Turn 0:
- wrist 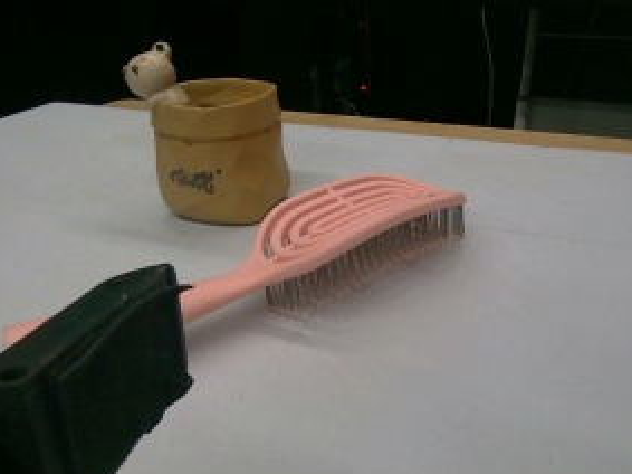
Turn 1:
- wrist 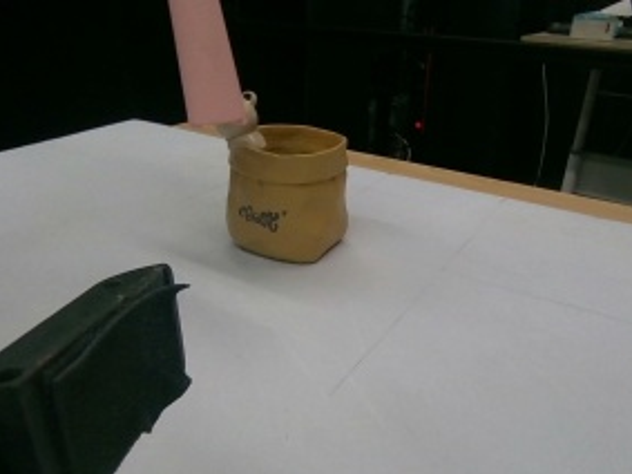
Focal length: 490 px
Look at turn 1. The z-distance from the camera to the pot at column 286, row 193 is 30.2 cm.
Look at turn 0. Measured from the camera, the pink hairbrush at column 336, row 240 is 22.0 cm away.
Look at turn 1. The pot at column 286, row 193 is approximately 7.7 cm in width.
